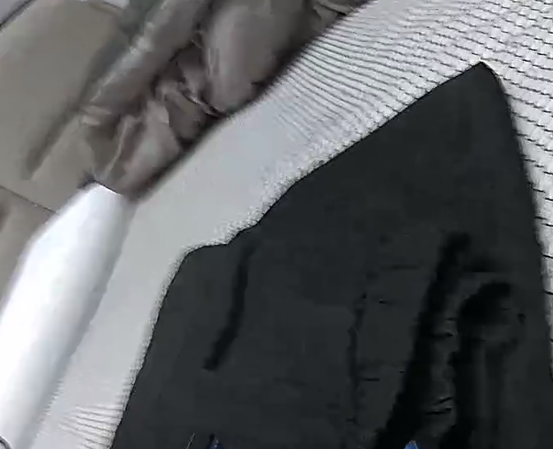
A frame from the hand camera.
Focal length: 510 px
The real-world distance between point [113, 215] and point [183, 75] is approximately 42.0 cm.
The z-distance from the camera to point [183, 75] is 79.9 cm.
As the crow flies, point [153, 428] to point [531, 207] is 25.7 cm.
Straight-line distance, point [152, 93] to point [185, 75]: 7.1 cm.
